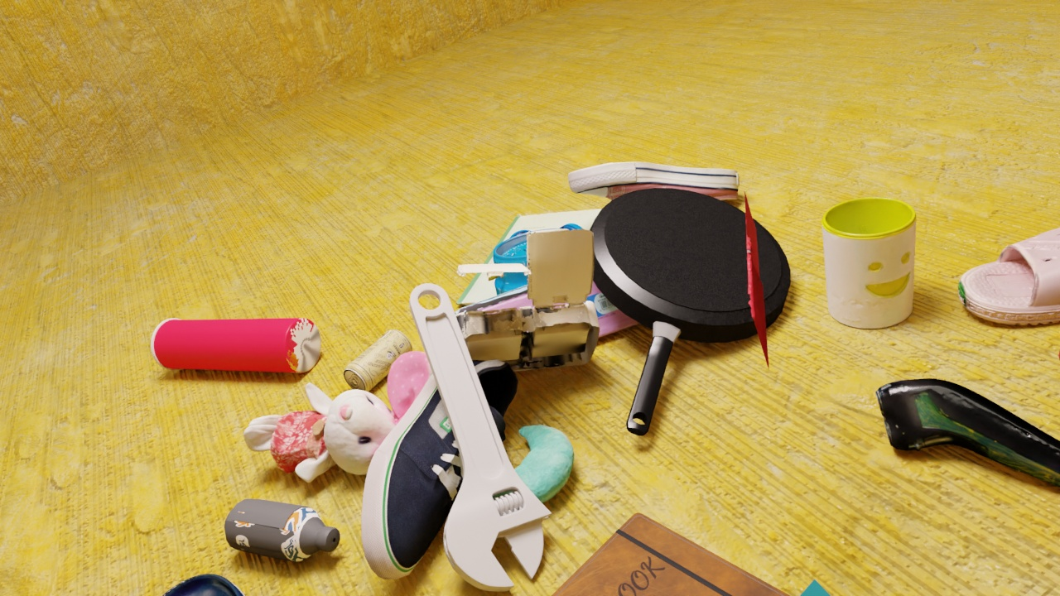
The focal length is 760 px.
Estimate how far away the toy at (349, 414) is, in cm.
74.1
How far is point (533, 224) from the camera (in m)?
1.041
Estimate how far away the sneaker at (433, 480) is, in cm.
66.0
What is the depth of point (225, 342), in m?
0.934
